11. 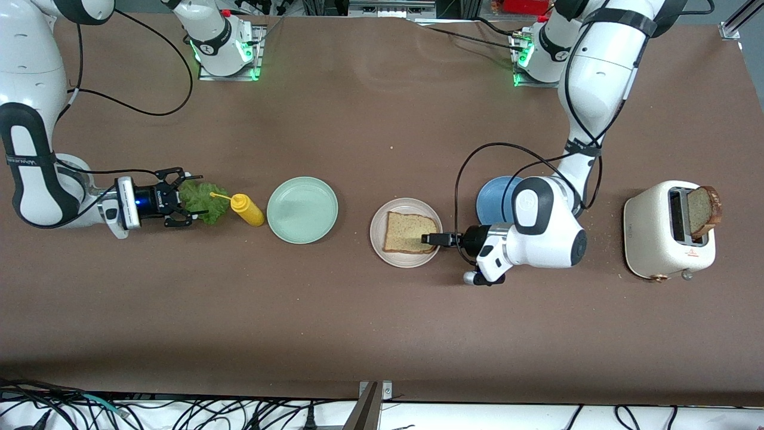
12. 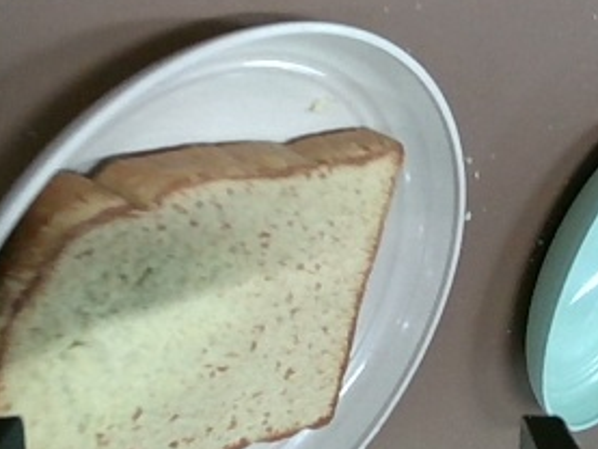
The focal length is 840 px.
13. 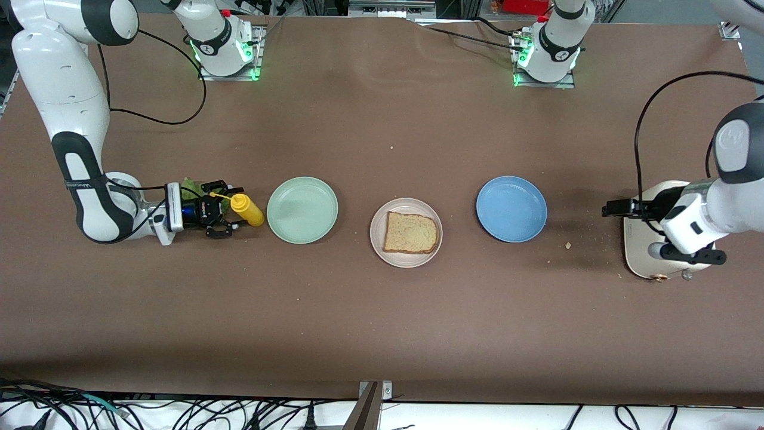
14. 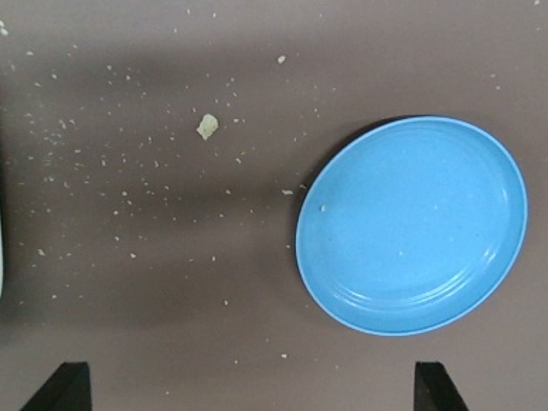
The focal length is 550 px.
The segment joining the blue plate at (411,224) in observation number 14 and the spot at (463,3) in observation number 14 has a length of 0.184 metres.
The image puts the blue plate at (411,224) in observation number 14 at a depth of 0.469 metres.
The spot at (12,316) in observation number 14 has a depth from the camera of 0.460 metres.
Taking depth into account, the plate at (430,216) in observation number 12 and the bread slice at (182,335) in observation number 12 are 0.116 metres apart.
